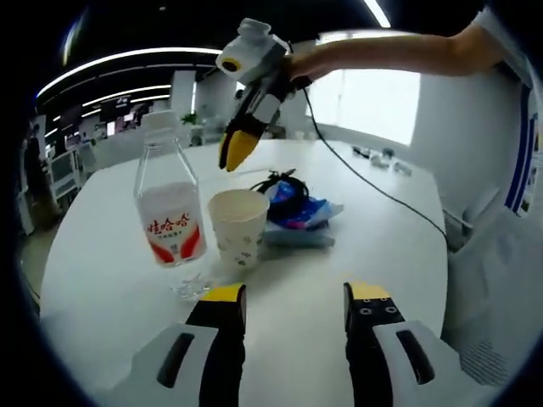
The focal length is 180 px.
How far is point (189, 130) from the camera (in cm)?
266.8
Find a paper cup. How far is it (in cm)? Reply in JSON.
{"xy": [238, 211], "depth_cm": 21.6}
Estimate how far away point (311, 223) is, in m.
0.271
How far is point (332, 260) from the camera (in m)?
0.241
